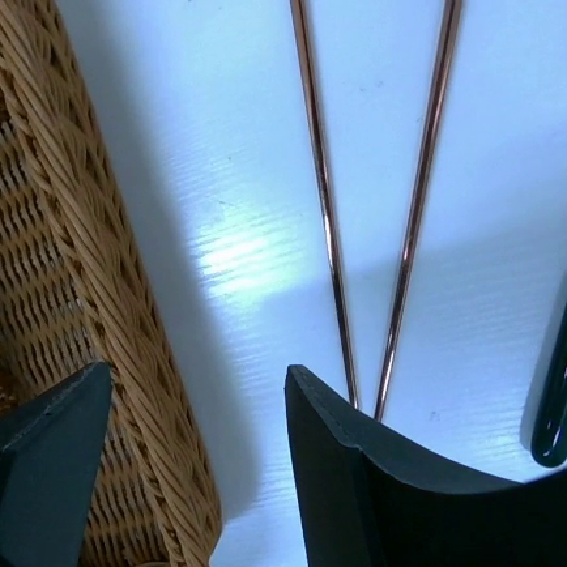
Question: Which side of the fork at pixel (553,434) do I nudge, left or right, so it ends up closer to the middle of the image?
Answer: Right.

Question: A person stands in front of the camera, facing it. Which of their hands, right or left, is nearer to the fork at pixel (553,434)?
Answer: Left.

